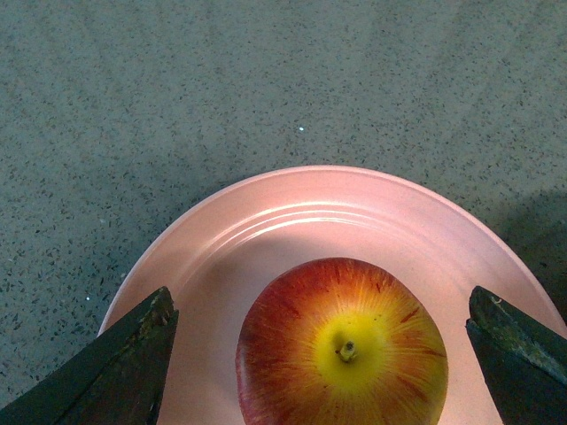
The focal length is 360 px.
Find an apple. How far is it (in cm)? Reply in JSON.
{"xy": [339, 347], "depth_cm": 10.6}
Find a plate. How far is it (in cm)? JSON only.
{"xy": [276, 220], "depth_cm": 19.0}
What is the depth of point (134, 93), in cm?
25.6
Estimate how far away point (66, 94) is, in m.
0.26
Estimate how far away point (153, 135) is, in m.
0.24
